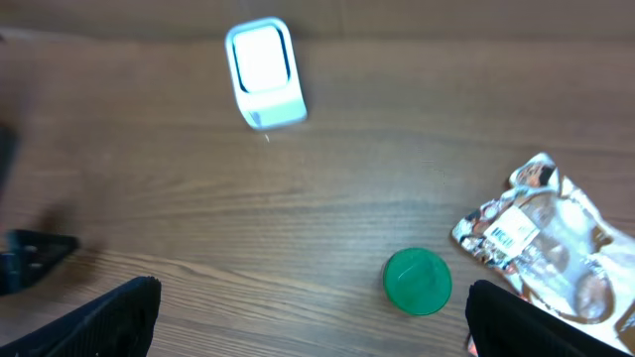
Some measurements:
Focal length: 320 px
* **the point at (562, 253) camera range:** 35cm
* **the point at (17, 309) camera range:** 48cm
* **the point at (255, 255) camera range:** 44cm
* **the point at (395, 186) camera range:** 43cm
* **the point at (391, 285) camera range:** 32cm
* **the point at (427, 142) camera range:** 44cm
